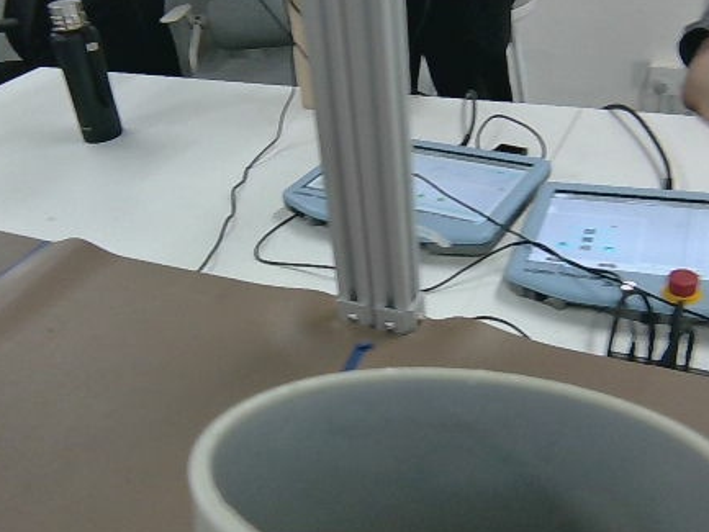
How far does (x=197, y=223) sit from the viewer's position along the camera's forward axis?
3.315 ft

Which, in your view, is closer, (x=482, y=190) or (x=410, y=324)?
(x=410, y=324)

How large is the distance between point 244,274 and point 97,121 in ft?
1.729

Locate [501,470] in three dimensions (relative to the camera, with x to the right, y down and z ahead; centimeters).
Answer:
(3.0, 4.1, 15.3)

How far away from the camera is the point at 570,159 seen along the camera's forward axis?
1.036 m

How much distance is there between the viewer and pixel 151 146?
124.1cm

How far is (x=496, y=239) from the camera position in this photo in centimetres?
85.7

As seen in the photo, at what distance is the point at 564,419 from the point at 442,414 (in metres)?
0.024

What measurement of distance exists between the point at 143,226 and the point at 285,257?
0.758ft

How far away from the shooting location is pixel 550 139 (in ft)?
3.596

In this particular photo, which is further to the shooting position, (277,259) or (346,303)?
(277,259)

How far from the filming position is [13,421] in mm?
582

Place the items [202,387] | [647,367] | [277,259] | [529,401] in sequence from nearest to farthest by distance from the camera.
[529,401]
[647,367]
[202,387]
[277,259]

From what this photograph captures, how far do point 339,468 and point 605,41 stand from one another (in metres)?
2.356

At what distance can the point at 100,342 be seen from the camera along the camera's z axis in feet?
2.134

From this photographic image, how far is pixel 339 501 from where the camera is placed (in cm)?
15.6

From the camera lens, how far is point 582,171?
100.6 centimetres

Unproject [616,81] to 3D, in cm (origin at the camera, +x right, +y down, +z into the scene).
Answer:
(81.1, -57.3, 231.1)

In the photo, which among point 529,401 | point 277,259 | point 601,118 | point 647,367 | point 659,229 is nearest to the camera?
point 529,401

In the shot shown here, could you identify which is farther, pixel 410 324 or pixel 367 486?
pixel 410 324

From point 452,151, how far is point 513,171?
103 millimetres

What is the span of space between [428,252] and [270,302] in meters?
0.268

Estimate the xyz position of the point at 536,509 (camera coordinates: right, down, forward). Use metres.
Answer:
(0.037, 0.049, 0.152)
